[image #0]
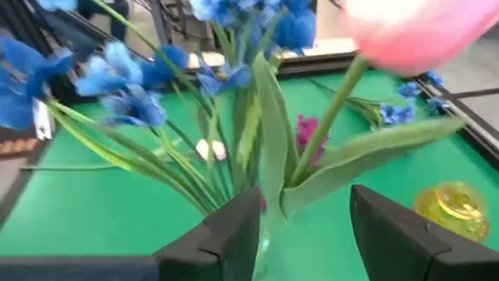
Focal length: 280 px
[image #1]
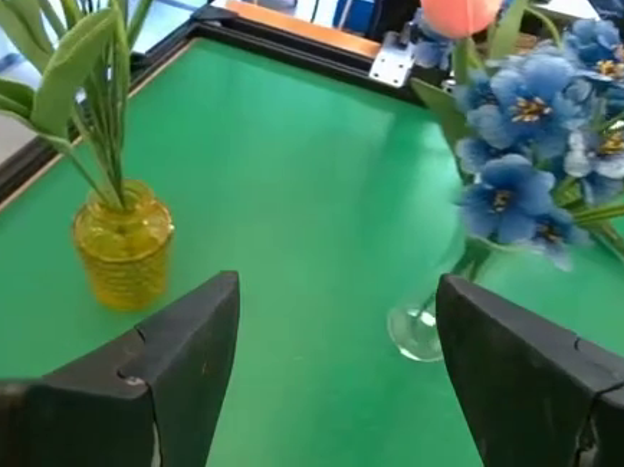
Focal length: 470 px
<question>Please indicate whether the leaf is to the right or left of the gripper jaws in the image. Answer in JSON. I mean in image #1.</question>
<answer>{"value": "left"}</answer>
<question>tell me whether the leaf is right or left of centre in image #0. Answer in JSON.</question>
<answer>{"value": "right"}</answer>
